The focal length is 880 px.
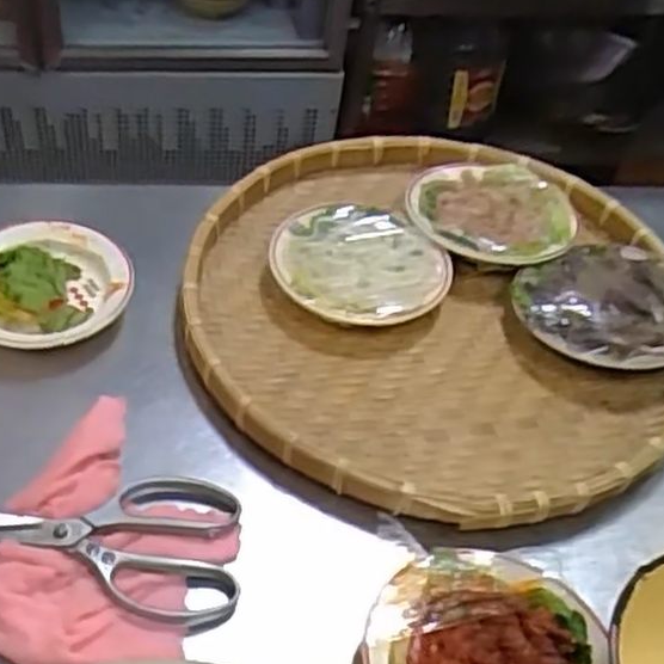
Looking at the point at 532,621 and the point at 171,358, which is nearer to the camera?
the point at 532,621

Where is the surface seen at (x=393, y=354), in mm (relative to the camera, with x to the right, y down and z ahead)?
(44, 19, 706)

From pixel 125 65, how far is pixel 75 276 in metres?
0.665

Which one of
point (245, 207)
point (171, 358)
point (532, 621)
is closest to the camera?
point (532, 621)

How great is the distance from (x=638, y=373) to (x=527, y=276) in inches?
4.38

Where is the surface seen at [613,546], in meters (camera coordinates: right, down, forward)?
(0.185, 0.147, 0.622)

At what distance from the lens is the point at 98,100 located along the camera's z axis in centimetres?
130.4

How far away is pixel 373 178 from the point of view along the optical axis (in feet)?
2.678

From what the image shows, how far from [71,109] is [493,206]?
2.524 ft

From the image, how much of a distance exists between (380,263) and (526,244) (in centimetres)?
12.2

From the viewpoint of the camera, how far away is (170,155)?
4.656 feet

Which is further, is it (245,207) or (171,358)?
(245,207)

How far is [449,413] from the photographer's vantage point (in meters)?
0.675

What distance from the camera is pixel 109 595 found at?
52.8 centimetres

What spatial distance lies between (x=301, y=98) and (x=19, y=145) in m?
0.433

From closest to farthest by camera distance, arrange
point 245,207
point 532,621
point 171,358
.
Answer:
point 532,621 < point 171,358 < point 245,207

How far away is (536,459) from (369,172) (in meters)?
0.308

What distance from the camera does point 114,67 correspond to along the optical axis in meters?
1.256

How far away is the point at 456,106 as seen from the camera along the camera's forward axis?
1494 millimetres

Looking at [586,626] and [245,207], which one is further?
[245,207]

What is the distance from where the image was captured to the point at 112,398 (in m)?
0.625

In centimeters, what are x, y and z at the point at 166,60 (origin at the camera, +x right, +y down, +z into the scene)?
(-24.2, -38.7, 127.0)

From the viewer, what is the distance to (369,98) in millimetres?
1438
